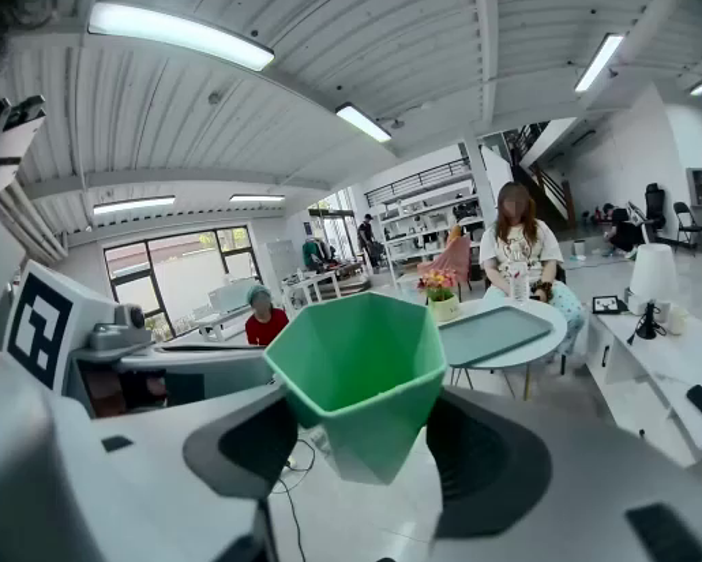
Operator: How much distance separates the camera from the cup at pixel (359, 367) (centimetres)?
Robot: 10.8
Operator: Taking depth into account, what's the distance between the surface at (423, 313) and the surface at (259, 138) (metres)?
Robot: 3.256
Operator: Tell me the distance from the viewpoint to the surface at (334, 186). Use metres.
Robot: 4.604
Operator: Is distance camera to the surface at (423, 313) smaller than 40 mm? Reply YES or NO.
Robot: NO.
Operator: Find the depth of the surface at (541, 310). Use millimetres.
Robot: 518
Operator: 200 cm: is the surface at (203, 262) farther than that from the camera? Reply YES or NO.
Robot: YES.
